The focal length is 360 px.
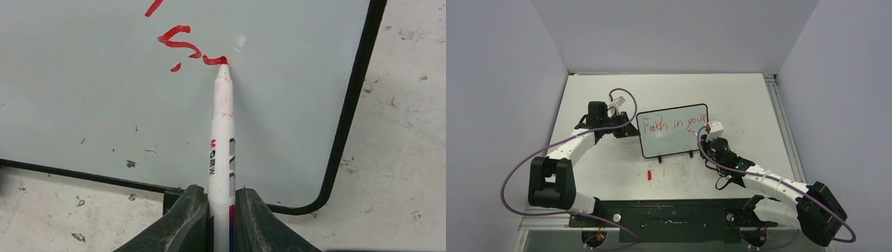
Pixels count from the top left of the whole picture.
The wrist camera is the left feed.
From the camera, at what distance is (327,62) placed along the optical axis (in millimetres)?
154

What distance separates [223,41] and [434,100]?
0.561 ft

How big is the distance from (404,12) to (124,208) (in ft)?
0.812

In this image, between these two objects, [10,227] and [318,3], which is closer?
[318,3]

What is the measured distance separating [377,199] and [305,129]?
93mm

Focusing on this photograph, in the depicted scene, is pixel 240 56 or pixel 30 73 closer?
pixel 240 56

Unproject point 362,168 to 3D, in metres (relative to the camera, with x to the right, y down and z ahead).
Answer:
(0.093, 0.028, 0.236)

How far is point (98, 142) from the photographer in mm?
211

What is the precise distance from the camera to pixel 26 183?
25.6 centimetres

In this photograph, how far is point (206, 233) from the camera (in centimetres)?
11.5

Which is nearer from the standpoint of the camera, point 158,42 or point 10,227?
point 158,42

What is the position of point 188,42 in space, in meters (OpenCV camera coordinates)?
(-0.015, -0.037, 0.164)

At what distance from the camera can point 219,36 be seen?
159 millimetres

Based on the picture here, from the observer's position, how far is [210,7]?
153 mm

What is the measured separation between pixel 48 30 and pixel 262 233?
14.9 cm

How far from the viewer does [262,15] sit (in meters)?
0.150

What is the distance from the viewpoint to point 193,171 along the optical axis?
0.209 meters
